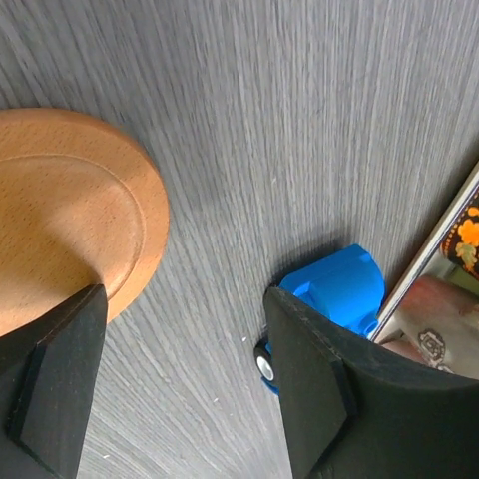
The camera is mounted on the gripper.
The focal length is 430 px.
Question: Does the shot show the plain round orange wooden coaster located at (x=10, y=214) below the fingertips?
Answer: no

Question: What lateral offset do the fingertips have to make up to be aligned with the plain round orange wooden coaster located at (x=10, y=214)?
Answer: 5 centimeters left

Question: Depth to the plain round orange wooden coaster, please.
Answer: 11 centimeters

